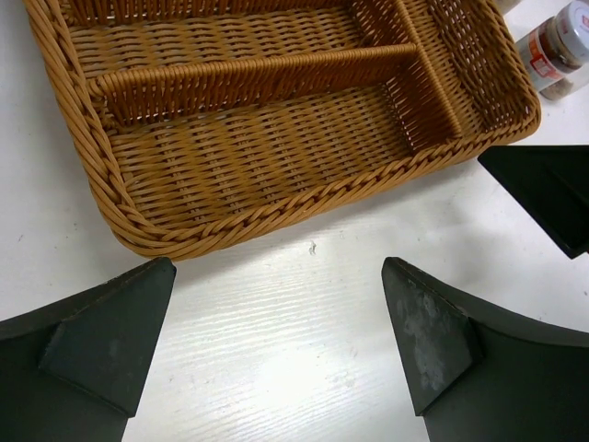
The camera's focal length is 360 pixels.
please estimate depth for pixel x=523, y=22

That's 0.489 m.

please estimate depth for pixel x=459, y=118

That's 0.376 m.

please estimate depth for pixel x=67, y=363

That's 0.081 m.

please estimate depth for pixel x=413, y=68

That's 0.309 m.

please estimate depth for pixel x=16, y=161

That's 0.222 m.

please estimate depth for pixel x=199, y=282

That's 0.247 m.

